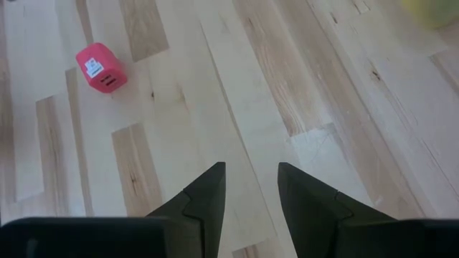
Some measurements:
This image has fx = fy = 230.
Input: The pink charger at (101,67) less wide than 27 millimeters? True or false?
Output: false
